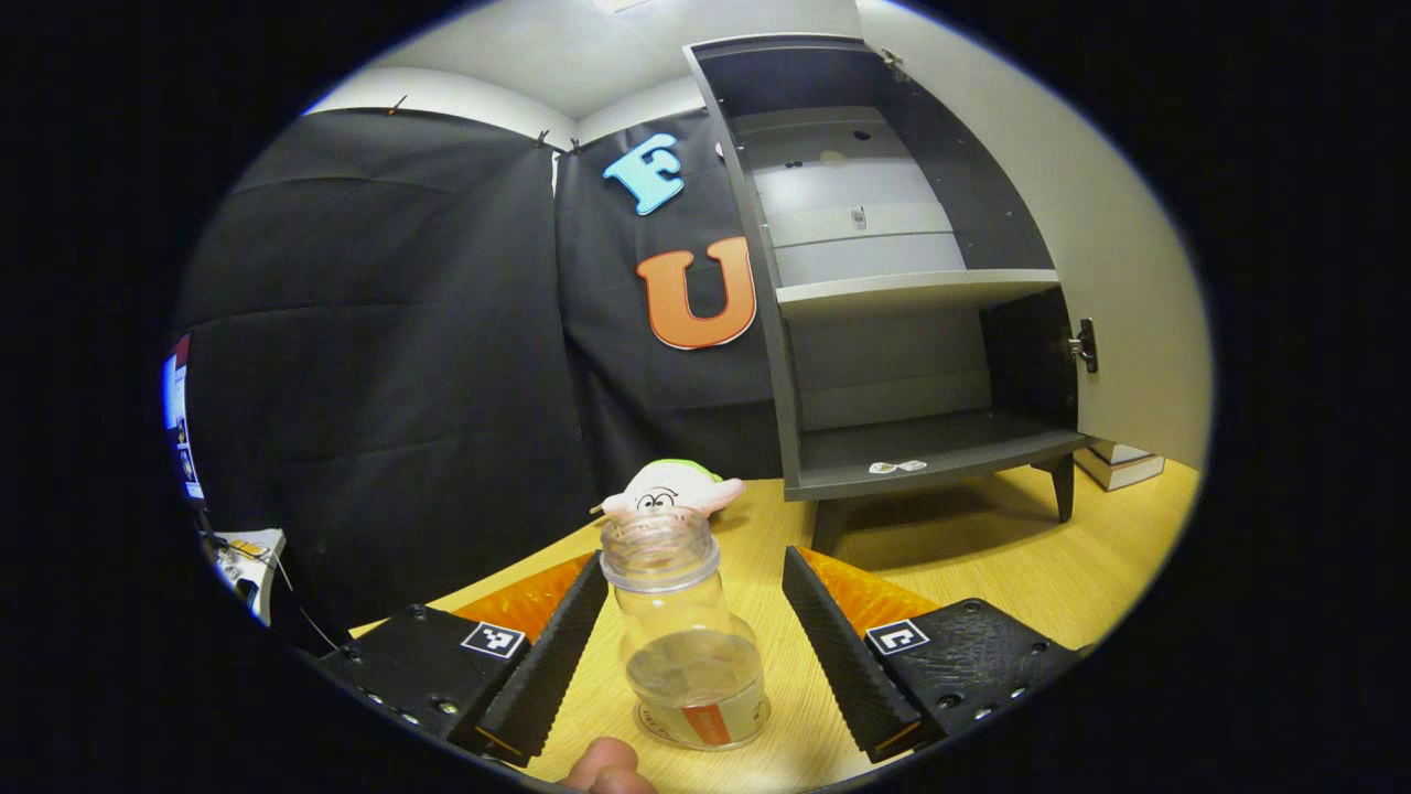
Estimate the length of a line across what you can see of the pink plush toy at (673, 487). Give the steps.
Real span ≈ 18.5 cm
Edges: (624, 490), (743, 485)
Apparent span = sqrt((743 - 624)^2 + (490 - 485)^2) = 119 px
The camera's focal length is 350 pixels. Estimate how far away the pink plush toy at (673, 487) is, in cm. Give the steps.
Distance from the camera = focal length * real span / apparent span = 350 * 18.5 / 119 = 54.4 cm
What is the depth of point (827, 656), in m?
0.078
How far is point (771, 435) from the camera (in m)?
0.756
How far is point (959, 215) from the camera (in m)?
0.387
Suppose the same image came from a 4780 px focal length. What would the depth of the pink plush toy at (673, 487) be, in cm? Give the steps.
Distance from the camera = focal length * real span / apparent span = 4780 * 18.5 / 119 = 743.1 cm
